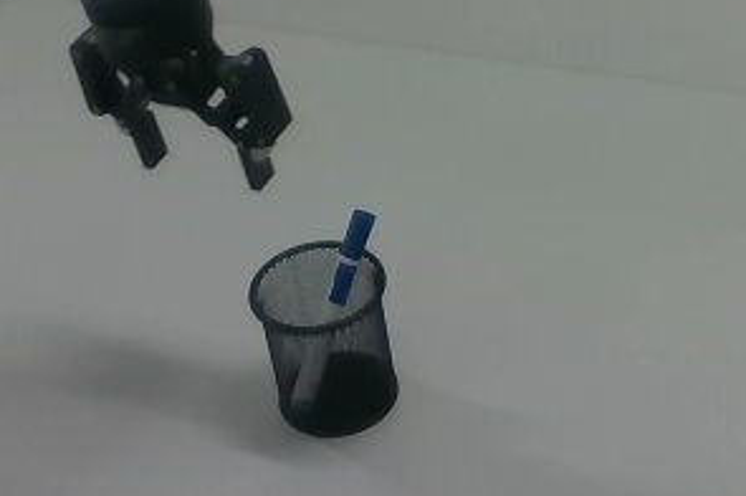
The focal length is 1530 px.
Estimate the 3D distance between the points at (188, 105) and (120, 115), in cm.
7.3
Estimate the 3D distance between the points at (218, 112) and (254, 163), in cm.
4.5
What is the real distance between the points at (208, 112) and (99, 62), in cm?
9.2
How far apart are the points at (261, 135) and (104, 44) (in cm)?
11.1
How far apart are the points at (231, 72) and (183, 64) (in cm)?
3.8
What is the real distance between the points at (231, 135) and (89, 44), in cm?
11.4
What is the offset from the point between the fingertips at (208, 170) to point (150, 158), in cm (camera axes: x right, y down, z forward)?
-4.1, -0.8, 1.3
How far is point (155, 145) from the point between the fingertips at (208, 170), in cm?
4.4
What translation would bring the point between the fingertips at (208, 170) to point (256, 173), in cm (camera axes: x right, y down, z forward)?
3.5, 0.0, -3.6
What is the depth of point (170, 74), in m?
0.96
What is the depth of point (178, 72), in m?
0.96
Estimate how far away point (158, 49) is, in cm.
92.6
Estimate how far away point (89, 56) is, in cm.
99.7
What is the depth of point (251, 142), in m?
0.97
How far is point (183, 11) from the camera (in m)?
0.92
